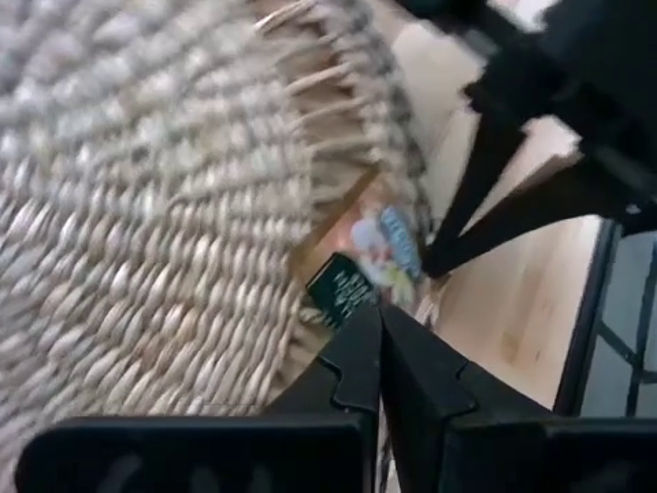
> How far does the surface at column 88, row 181 lie from the point of view of this shot (cm)? Roughly is fine. Use a full sentence.
The depth of the surface at column 88, row 181 is 14 cm.
> Check: the surface at column 236, row 277 nearer than 10 cm to camera?
no
> Need depth of the surface at column 238, row 49 from the camera. Report lengths in cm. Roughly is fine. Use a full sentence.
The photo places the surface at column 238, row 49 at a depth of 18 cm.
> distance camera the surface at column 144, row 134
Report lengths in cm. Roughly is fine. Use a full sentence.
From the viewpoint of this photo, the surface at column 144, row 134 is 15 cm away.
> Checking: how far is the surface at column 431, row 84 from my camera right now (cm)? Roughly is fine. Use a full sentence.
The camera is separated from the surface at column 431, row 84 by 23 cm.
> What's the depth to the surface at column 323, row 423 (cm)? Roughly is fine. Use a full sentence.
From the viewpoint of this photo, the surface at column 323, row 423 is 3 cm away.
> Work out how far the surface at column 586, row 123 is from the camera's viewpoint. Report lengths in cm. Roughly is fine. Use a full sentence.
The surface at column 586, row 123 appears at a camera distance of 15 cm.
